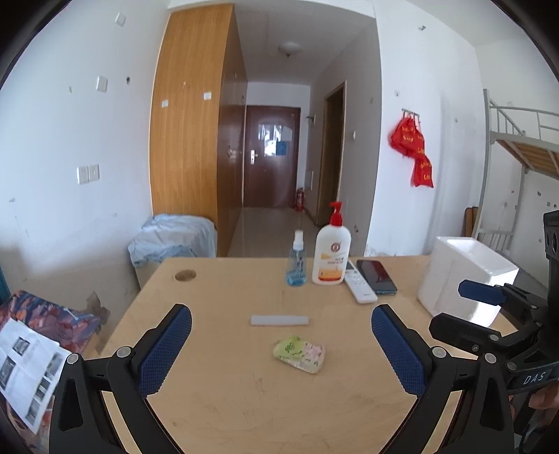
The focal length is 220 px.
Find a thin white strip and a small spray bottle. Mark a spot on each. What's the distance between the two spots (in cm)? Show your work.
Thin white strip: pixel (280, 320), depth ≈ 38.0 cm
Small spray bottle: pixel (296, 258), depth ≈ 47.6 cm
Gap across the image ≈ 11.4 cm
Depth gap = 47.6 − 38.0 = 9.6 cm
Straight-line distance = √(gap across the image² + depth gap²) = √(11.4² + 9.6²) = 14.9 cm
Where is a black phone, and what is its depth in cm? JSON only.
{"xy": [376, 277], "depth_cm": 51.5}
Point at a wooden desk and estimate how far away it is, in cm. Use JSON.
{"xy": [227, 402], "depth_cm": 22.3}
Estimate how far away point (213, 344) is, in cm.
31.9
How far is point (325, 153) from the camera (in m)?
2.82
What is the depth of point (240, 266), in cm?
57.2
